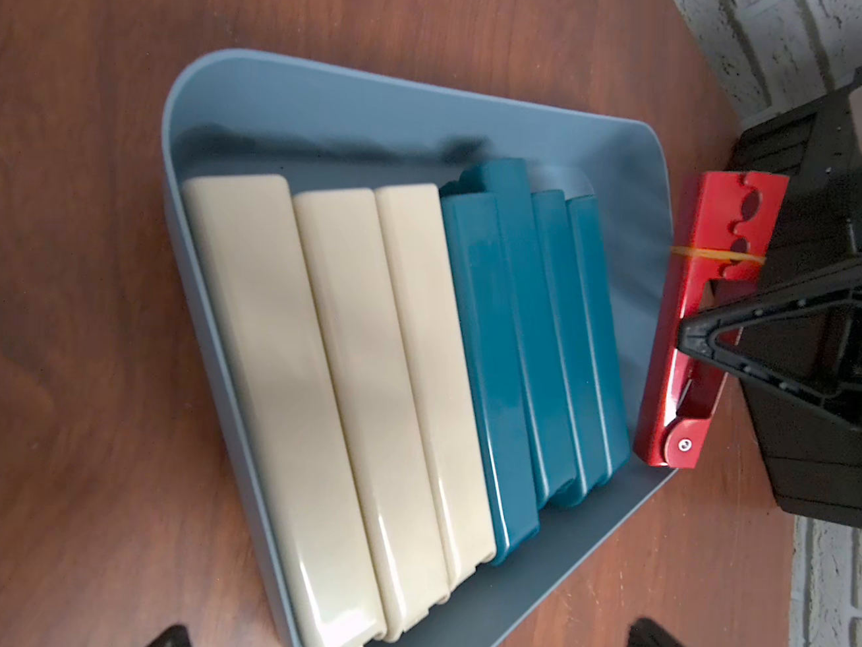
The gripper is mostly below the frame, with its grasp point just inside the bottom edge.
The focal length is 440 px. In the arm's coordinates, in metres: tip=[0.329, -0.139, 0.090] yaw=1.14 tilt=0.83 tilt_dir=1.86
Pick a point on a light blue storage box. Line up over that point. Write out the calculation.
Light blue storage box: at (329, 126)
Where the gripper would land: (322, 568)
Error right in the image ≈ 0.009 m
Error up in the image ≈ 0.133 m
Image right, in the arm's axes = (cos(yaw), sin(yaw)) = (cos(1.14), sin(1.14)) = (0.418, 0.909)
Image up, in the arm's axes = (-sin(yaw), cos(yaw)) = (-0.909, 0.418)
Move = error right · image right + error up · image up = 0.009 · (0.418, 0.909) + 0.133 · (-0.909, 0.418) = (-0.117, 0.064) m
New position = tip + move = (0.329, -0.139) + (-0.117, 0.064) = (0.212, -0.075) m
Length of the move = √((-0.117)² + 0.064²) = 0.133 m
Lined up already (within 0.02 m)? 0.133 ≥ 0.02, so no
